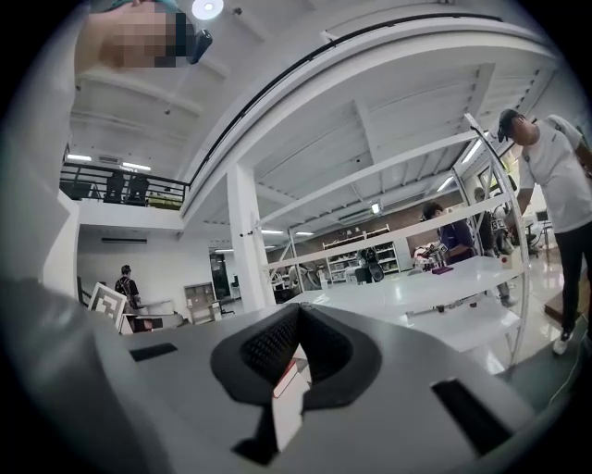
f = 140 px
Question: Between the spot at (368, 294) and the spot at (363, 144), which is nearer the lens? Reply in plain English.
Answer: The spot at (368, 294) is the nearer one.

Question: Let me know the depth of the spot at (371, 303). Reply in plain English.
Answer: It's roughly 86 cm from the lens.

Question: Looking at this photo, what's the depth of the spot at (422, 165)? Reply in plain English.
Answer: Looks like 78 cm.

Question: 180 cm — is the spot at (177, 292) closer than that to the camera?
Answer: no

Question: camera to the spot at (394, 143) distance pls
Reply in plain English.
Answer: About 186 cm from the camera.

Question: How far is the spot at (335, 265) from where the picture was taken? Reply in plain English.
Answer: It's 546 cm away.

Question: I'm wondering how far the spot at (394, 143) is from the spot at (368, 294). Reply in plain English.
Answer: It comes to 246 cm.

